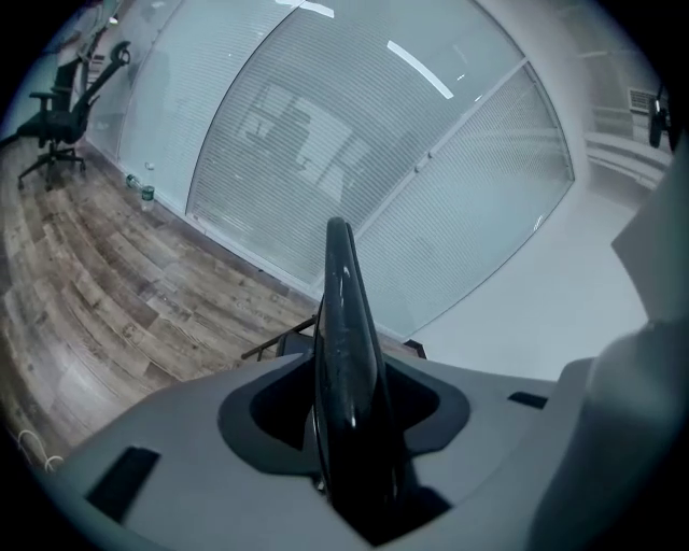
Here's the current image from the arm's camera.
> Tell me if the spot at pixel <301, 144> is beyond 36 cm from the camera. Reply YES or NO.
YES
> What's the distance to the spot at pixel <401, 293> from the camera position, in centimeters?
Its depth is about 126.6 cm.
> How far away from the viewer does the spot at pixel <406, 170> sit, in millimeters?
I'd say 778 mm.
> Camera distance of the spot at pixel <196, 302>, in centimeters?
Depth: 67.6 cm.
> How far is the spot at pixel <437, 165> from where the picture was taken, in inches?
29.1 in.
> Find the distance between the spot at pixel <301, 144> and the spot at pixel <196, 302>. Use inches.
The distance is about 39.5 in.
